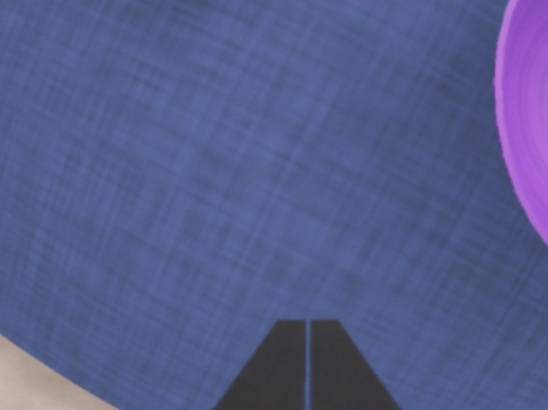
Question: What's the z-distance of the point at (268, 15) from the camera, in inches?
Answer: The camera is 8.3 in from the point at (268, 15).

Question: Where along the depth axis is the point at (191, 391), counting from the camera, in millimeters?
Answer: The depth is 250 mm.

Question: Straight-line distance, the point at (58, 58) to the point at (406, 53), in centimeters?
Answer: I'd say 19.1 cm.

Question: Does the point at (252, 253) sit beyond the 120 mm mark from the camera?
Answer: Yes

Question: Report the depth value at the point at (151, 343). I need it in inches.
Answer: I'd say 9.8 in.

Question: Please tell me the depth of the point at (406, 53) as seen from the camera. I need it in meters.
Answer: The point at (406, 53) sits about 0.206 m away.

